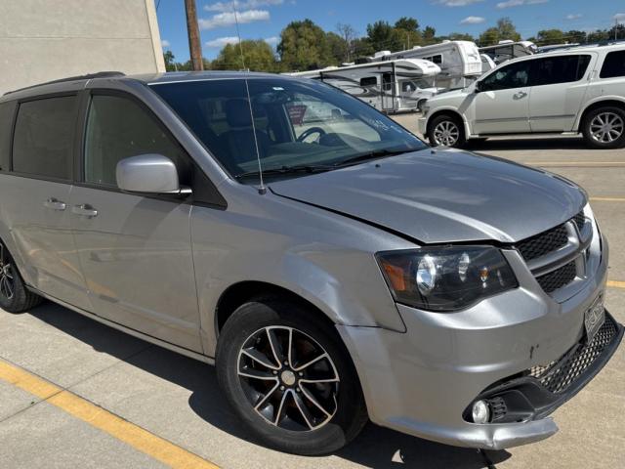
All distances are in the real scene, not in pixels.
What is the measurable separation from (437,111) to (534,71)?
2107 millimetres

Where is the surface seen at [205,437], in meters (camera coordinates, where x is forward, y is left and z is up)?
(2.92, 0.54, -1.02)

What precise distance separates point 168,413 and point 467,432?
1695 mm

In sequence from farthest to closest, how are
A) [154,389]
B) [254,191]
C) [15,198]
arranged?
[15,198]
[154,389]
[254,191]

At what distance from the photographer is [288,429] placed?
269 cm

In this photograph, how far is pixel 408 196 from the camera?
2.49 meters

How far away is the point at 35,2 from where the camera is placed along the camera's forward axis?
49.8ft

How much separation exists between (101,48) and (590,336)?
16.9 m

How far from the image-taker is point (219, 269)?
2.69 m

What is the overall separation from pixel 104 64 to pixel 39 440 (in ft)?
51.2

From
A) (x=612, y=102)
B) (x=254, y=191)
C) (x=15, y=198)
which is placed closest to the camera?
(x=254, y=191)

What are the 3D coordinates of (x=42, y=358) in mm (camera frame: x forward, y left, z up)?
(3969, 1852, -847)

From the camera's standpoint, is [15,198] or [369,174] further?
[15,198]

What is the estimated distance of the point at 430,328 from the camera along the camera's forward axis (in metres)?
2.13

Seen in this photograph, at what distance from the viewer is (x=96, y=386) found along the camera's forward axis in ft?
11.5

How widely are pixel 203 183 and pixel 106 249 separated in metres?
0.86

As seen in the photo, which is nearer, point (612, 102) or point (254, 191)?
point (254, 191)

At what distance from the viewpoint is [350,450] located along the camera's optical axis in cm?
271

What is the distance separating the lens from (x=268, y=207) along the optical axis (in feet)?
8.39

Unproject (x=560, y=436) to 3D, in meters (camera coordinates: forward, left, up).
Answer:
(2.70, -1.16, -0.94)

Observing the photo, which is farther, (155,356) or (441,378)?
(155,356)

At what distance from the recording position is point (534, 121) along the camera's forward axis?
11258 millimetres

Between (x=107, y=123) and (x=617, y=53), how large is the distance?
1006cm
